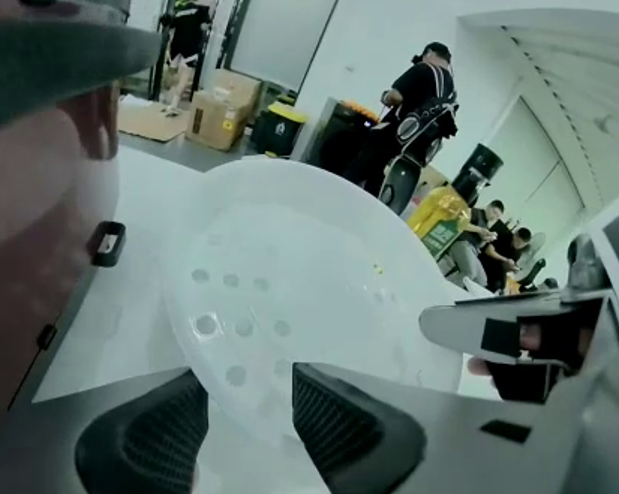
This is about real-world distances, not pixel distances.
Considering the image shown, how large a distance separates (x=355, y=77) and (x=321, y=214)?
2.710 meters

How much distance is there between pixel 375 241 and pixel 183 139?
2.354 meters

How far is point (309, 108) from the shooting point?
2.367 meters

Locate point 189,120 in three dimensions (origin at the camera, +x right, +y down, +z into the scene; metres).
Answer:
(-1.083, -1.248, 1.804)

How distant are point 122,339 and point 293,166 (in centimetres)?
17.2

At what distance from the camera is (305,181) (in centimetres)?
16.9

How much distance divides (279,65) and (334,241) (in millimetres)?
2955

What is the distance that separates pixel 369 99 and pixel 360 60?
0.423 m

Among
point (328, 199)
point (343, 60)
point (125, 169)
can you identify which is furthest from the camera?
point (343, 60)

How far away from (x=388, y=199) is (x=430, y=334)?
160.1 cm

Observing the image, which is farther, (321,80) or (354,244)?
(321,80)

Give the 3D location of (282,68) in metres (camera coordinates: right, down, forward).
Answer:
(-0.204, -2.089, 2.265)

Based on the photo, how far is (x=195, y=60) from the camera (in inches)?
80.25

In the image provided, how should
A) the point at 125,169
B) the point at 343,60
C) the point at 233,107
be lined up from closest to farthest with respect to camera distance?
the point at 125,169
the point at 233,107
the point at 343,60

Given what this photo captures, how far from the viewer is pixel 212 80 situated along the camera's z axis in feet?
6.054

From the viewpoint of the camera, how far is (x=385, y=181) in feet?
5.063

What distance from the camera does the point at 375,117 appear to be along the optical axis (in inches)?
72.97

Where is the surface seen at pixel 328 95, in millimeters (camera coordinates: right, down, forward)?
(280, -1650, 2276)

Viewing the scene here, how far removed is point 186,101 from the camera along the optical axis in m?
2.351

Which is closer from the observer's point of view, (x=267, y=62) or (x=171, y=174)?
(x=171, y=174)

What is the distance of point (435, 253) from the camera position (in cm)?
26.6

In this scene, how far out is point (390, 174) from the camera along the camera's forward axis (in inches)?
59.31

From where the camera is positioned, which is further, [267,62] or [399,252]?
[267,62]
